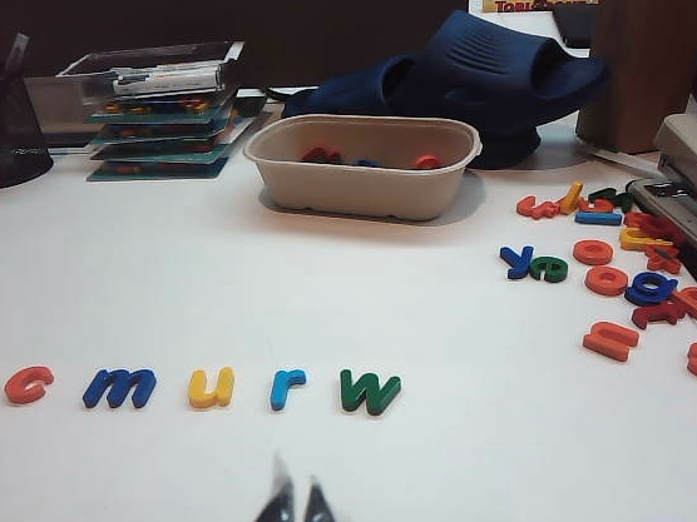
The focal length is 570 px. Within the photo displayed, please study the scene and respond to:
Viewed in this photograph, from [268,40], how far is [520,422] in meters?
0.557

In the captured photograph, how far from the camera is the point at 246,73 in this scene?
0.703m

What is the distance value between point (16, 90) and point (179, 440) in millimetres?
438

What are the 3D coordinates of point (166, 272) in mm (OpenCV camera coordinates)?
(-130, 8, 408)

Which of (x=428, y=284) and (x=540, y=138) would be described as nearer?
(x=428, y=284)

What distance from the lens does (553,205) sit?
1.453 feet

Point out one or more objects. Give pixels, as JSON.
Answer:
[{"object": "beige tray", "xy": [364, 163]}]

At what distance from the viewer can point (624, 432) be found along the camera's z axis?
0.264 metres

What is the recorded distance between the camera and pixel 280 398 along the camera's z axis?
29.0cm

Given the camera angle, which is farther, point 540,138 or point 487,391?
point 540,138

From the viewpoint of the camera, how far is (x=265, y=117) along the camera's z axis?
0.683 metres

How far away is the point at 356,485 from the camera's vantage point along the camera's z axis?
24.9cm

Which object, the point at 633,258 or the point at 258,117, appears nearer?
the point at 633,258

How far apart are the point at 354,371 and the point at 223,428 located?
0.244 ft

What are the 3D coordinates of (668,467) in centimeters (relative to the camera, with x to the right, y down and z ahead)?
(13.9, 9.0, 24.6)

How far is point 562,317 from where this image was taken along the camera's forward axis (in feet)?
1.103

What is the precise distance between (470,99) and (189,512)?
38.7 centimetres

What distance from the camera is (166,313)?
366mm
